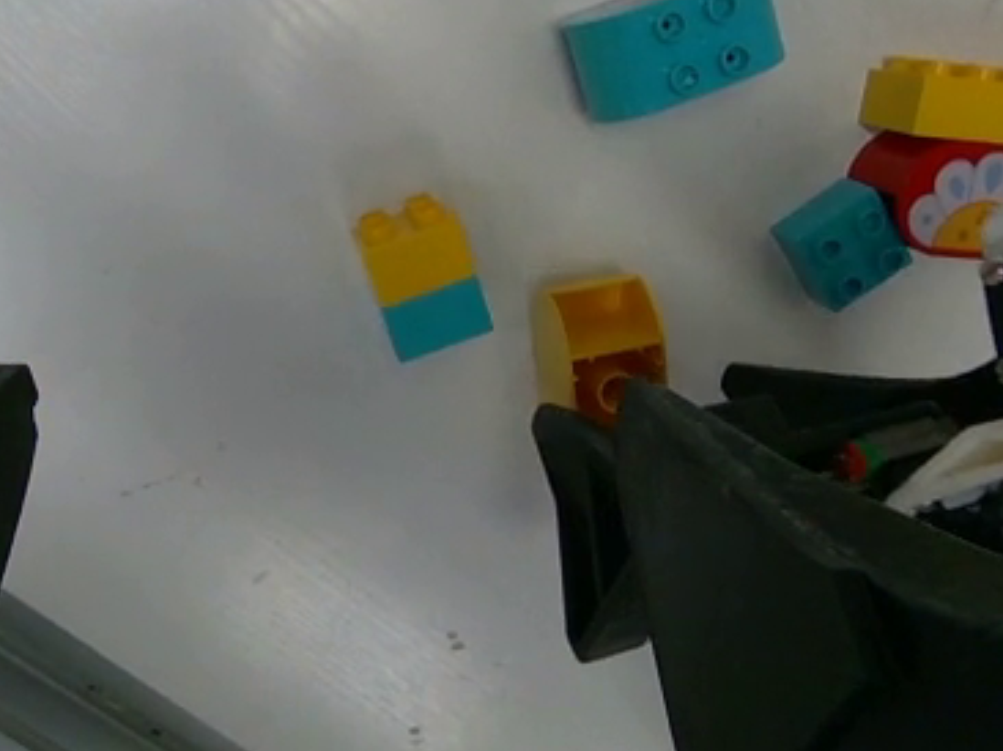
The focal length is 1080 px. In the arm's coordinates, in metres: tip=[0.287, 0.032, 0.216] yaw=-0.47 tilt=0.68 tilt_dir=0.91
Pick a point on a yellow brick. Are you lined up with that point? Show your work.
Yellow brick: pixel (919, 97)
Spot straight below the gripper: (250, 192)
Error right in the image ≈ 0.208 m
Error up in the image ≈ 0.032 m
Image right, in the arm's axes = (cos(yaw), sin(yaw)) = (cos(-0.47), sin(-0.47)) = (0.892, -0.453)
Image up, in the arm's axes = (-sin(yaw), cos(yaw)) = (0.453, 0.892)
Move = error right · image right + error up · image up = 0.208 · (0.892, -0.453) + 0.032 · (0.453, 0.892) = (0.200, -0.066) m
New position = tip + move = (0.287, 0.032) + (0.200, -0.066) = (0.487, -0.034) m
Distance to move = √(0.200² + (-0.066)²) = 0.211 m
Lined up (within 0.02 m)? 0.211 ≥ 0.02, so no
